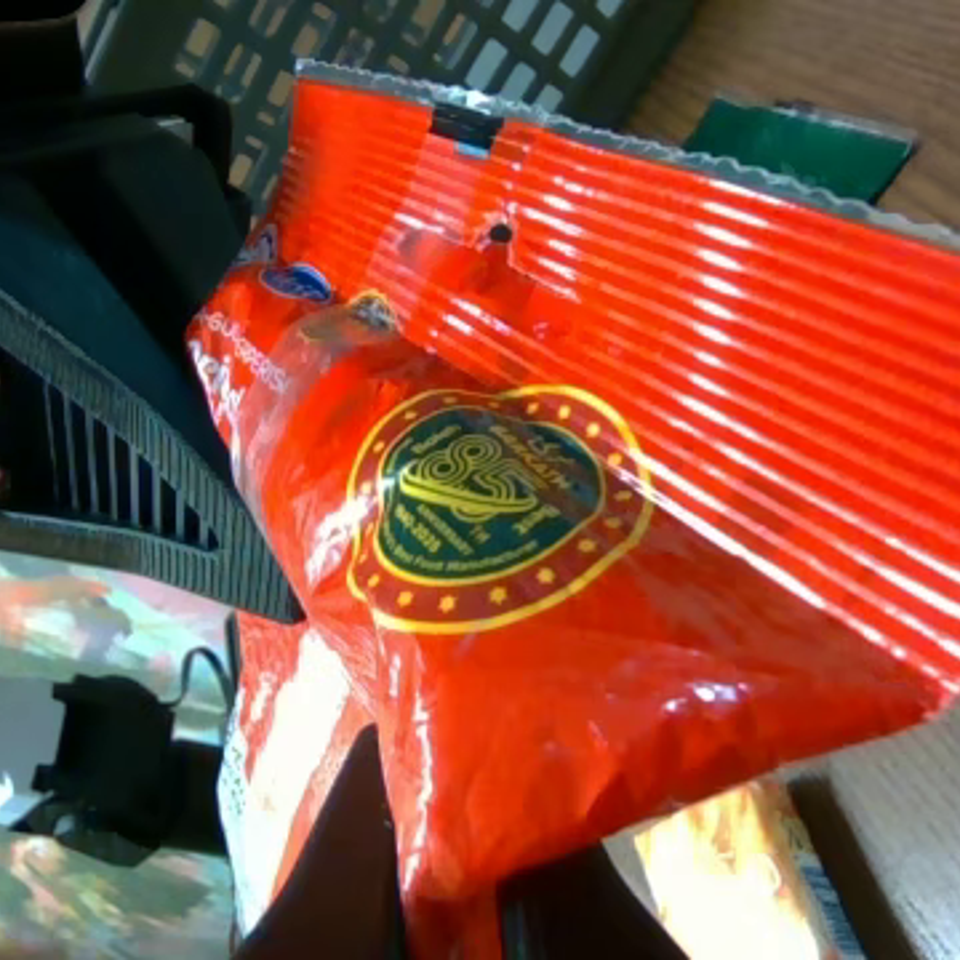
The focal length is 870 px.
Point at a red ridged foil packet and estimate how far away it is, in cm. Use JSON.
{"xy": [684, 444], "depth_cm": 7.3}
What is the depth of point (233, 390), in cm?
10.7
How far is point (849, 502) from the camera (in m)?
0.063
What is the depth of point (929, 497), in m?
0.060
